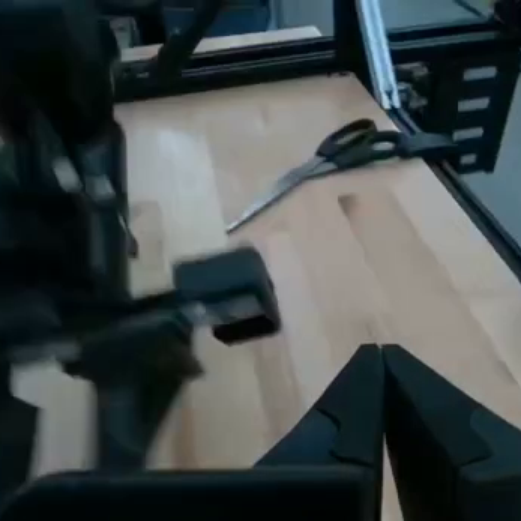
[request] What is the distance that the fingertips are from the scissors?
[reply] Approximately 14.3 inches
